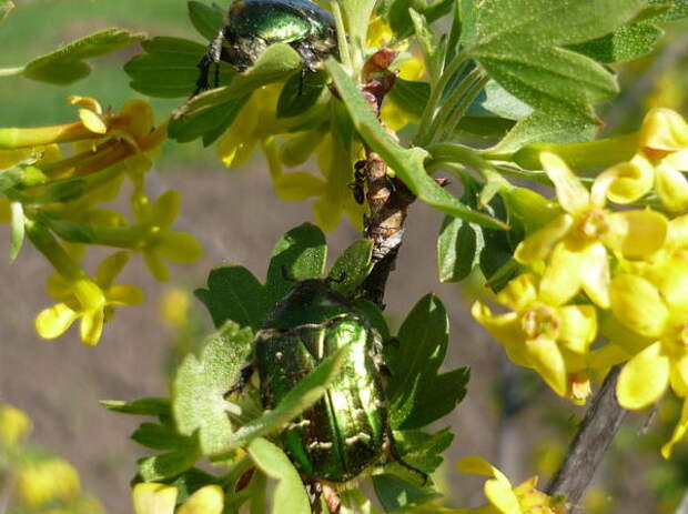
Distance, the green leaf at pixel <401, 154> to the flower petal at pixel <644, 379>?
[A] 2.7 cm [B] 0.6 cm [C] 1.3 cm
A
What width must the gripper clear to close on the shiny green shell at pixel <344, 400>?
1.0 cm
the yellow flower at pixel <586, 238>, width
1.3 cm
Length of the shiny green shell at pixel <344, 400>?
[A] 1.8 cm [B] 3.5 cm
A
